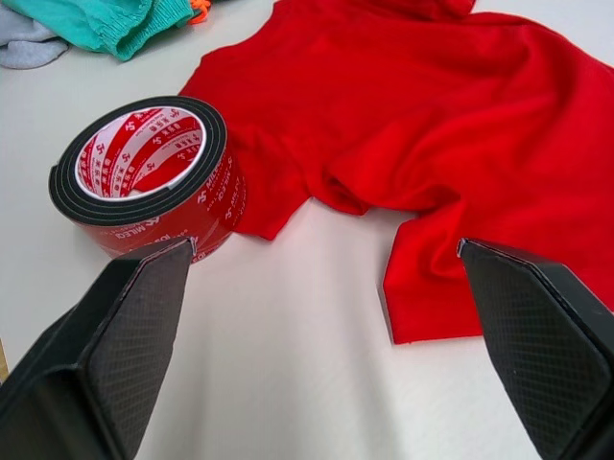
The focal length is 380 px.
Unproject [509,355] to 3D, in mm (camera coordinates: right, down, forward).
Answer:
(43, 27, 79)

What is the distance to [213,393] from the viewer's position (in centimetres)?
17.9

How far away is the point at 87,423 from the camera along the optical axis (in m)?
0.057

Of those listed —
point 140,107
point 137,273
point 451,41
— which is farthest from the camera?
point 451,41

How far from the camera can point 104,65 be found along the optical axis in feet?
1.225

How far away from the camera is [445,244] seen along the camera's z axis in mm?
192

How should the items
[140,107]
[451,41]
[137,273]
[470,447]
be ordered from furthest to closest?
[451,41]
[140,107]
[470,447]
[137,273]

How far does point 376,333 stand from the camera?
0.186 metres

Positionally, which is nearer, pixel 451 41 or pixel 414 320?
pixel 414 320

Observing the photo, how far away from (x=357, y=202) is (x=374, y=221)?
0.61 inches

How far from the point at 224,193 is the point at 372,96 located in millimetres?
154

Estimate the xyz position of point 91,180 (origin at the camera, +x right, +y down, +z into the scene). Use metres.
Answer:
(-0.125, -0.027, 0.216)

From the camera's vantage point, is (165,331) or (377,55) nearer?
(165,331)

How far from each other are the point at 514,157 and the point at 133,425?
257 millimetres

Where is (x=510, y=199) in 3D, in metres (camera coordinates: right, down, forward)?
(0.123, -0.017, 0.224)

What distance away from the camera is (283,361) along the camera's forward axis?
183 mm

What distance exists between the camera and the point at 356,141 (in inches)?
10.35

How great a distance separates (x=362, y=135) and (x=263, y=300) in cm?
13.6

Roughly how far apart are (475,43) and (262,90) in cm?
17.8

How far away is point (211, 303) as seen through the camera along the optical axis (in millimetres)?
211

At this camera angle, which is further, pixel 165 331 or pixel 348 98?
pixel 348 98

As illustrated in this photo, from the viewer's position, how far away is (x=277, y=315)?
199 millimetres

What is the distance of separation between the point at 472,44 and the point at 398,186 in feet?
0.541
